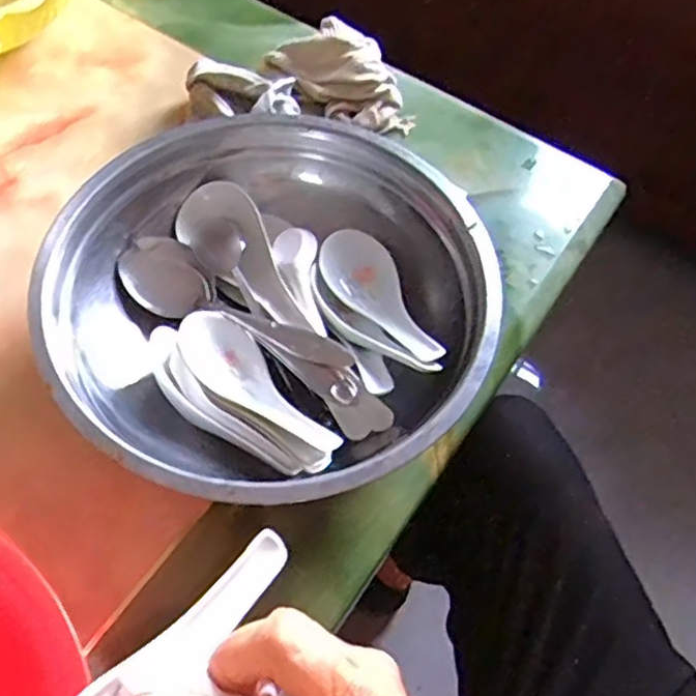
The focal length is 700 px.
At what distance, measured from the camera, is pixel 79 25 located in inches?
23.55

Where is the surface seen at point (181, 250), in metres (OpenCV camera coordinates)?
(-0.110, -0.065, 0.457)

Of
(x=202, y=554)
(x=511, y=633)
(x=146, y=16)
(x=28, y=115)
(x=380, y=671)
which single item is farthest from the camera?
(x=146, y=16)

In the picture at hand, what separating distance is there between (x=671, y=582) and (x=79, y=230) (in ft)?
3.150

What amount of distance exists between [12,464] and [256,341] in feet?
0.517

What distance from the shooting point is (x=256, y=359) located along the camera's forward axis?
425mm

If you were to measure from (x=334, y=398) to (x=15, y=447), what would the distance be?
7.42 inches

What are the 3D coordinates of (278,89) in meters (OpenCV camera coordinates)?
(-0.053, -0.196, 0.529)

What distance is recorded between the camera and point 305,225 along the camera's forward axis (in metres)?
0.482

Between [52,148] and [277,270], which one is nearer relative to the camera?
[277,270]

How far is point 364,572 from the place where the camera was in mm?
393

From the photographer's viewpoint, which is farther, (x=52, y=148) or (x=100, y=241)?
(x=52, y=148)

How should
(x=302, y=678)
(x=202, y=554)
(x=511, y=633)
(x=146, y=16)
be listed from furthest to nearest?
(x=146, y=16) → (x=511, y=633) → (x=202, y=554) → (x=302, y=678)

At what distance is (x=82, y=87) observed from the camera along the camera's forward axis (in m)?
0.563

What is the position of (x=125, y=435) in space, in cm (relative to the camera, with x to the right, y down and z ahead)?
(-12.1, 4.8, 37.5)

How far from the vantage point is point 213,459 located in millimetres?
401

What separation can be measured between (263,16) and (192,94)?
13.6 cm

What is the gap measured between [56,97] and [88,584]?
1.283ft

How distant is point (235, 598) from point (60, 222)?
254mm

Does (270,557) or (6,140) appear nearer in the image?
(270,557)

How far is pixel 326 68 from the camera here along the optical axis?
1.791ft

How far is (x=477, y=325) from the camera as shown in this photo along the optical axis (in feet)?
1.346

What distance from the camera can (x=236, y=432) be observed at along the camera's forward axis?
394 mm
